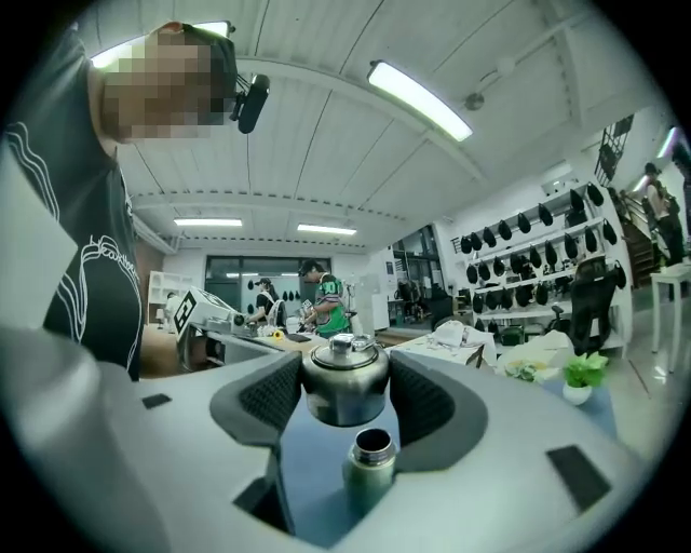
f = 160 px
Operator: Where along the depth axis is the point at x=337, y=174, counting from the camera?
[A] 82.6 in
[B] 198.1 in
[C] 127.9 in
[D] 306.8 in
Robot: A
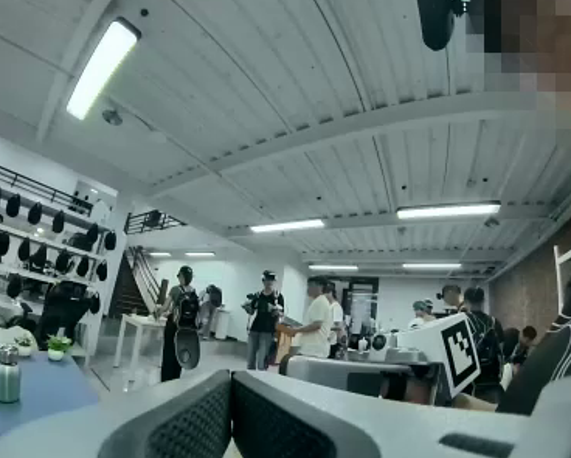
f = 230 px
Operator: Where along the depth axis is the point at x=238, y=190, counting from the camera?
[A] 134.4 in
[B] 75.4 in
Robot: A
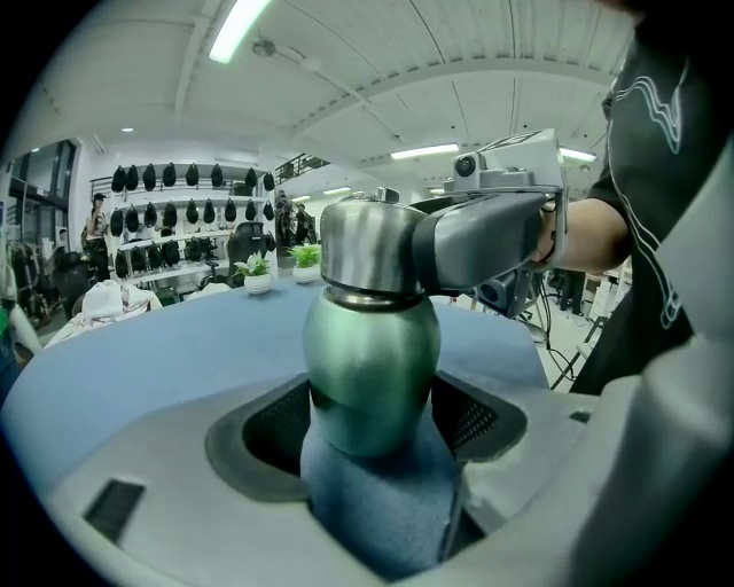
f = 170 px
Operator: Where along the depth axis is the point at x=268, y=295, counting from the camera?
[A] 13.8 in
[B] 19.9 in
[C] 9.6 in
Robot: A
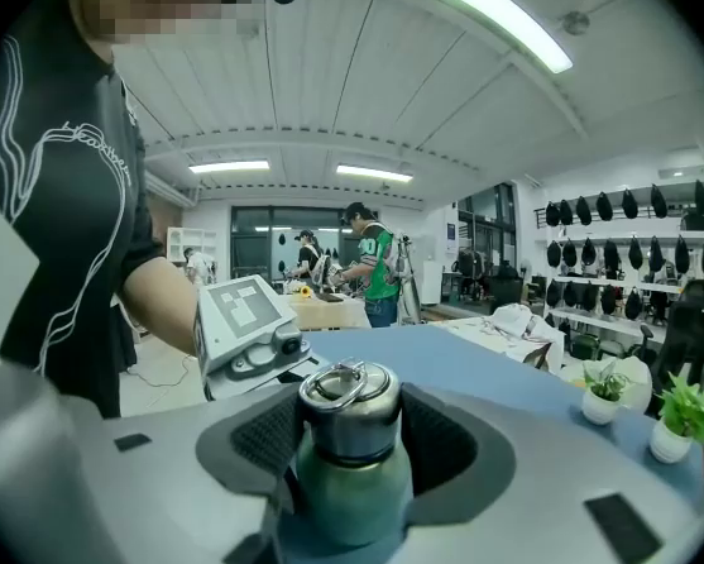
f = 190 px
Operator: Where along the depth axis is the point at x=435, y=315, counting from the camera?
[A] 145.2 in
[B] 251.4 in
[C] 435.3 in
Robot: A
